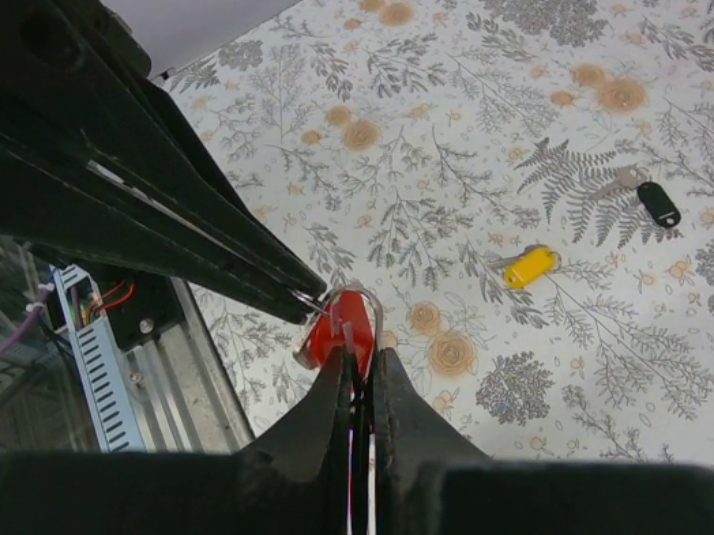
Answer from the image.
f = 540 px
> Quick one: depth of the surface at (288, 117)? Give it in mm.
Approx. 612mm
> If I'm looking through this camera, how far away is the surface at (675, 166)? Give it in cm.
Approx. 47.8cm
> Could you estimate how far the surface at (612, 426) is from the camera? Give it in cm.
Approx. 39.5cm
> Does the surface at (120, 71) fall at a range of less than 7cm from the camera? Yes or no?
No
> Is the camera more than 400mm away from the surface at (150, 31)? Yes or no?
Yes
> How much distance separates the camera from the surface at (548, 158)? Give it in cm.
Approx. 51.2cm
